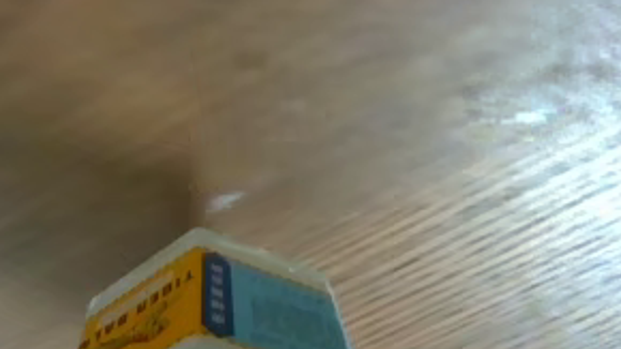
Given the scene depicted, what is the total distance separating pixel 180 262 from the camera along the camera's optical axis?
9.7 centimetres

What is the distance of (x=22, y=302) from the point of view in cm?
13.4

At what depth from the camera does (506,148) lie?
0.463 ft

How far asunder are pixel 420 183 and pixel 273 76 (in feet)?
0.12

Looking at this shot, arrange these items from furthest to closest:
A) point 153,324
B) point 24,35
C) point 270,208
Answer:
point 270,208 > point 24,35 > point 153,324

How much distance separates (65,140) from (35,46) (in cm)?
1.8

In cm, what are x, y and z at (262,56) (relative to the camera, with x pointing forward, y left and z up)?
(12.5, 0.9, 2.0)

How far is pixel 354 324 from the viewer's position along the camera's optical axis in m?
0.15

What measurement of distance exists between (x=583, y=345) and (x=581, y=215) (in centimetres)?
3.4

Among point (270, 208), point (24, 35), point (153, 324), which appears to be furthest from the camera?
point (270, 208)

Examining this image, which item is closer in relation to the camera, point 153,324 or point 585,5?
point 153,324

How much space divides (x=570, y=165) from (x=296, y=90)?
0.06 m

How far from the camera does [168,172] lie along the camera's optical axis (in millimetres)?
129

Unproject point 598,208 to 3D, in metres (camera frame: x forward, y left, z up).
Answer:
(0.150, -0.056, -0.007)

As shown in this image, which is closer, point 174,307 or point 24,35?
point 174,307

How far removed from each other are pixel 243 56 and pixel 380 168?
3.4 cm

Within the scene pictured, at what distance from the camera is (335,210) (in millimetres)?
139

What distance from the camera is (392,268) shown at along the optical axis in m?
0.15

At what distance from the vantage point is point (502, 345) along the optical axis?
0.524 feet

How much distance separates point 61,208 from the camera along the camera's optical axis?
128 mm

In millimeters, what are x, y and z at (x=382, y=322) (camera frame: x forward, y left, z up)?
(151, -15, -32)

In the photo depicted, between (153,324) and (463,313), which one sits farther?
(463,313)

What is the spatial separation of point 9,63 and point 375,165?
7.0 centimetres
